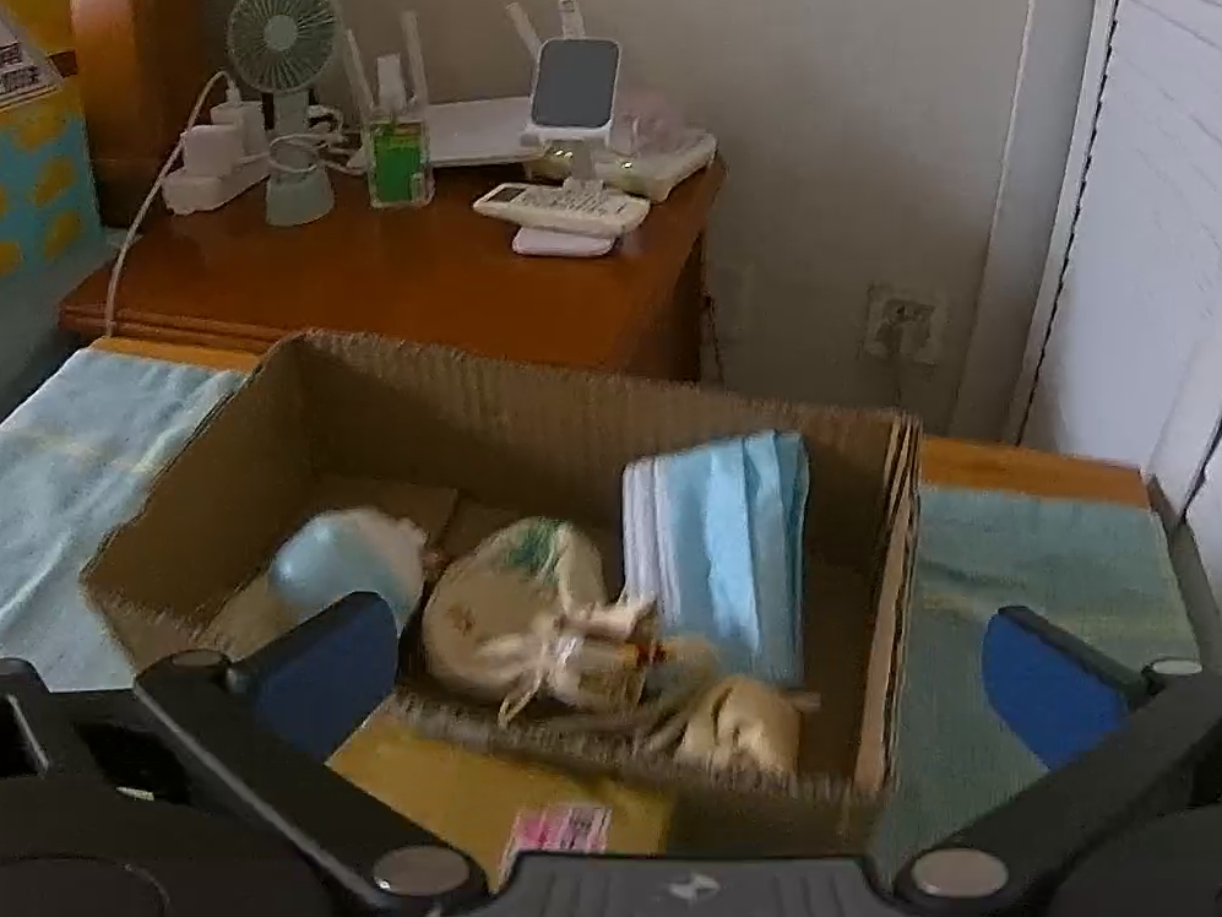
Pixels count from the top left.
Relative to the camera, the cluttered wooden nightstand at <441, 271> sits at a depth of 25.0 in.
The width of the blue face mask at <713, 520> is 2.1 in.
